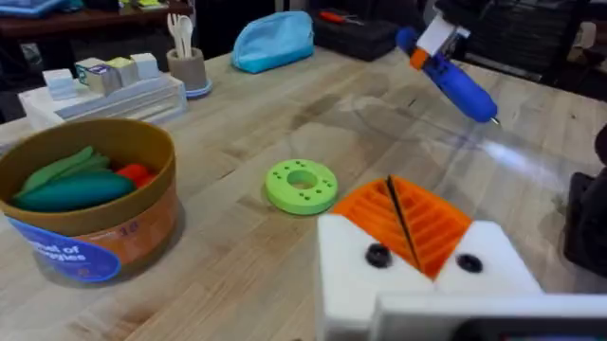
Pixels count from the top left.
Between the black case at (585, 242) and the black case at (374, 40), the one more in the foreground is the black case at (585, 242).
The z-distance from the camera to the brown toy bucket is 28 centimetres.
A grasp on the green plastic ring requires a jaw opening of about 9 centimetres.
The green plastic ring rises 2 centimetres from the table.
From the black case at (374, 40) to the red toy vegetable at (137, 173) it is 64 centimetres.
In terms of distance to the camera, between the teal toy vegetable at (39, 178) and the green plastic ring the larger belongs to the green plastic ring.
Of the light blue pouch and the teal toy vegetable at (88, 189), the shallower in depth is the teal toy vegetable.
